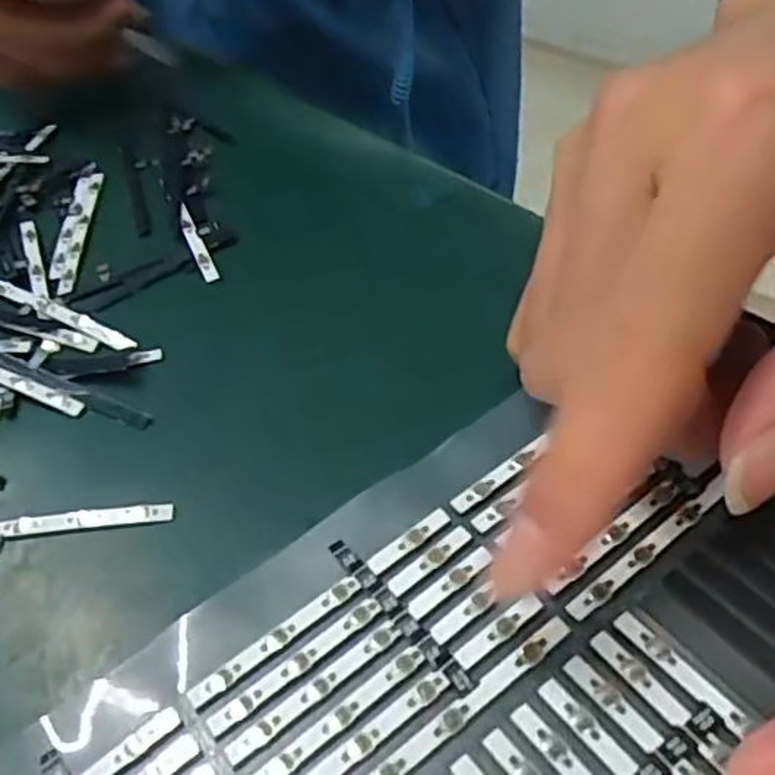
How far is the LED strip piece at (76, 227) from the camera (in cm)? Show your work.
Edge pixels: (93, 173), (57, 297)
Physical size: about 4.0 cm
Size in pixels = sqrt((93 - 57)^2 + (297 - 173)^2) = 129 px
Focal length: about 830 px
Distance = focal length * physical size / size in pixels = 830 * 4.0 / 129 = 25.7 cm
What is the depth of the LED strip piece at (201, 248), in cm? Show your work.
Edge pixels: (180, 203), (217, 281)
Physical size: about 2.5 cm
Size in pixels = sqrt((217 - 180)^2 + (281 - 203)^2) = 86 px
Distance = focal length * physical size / size in pixels = 830 * 2.5 / 86 = 24.1 cm
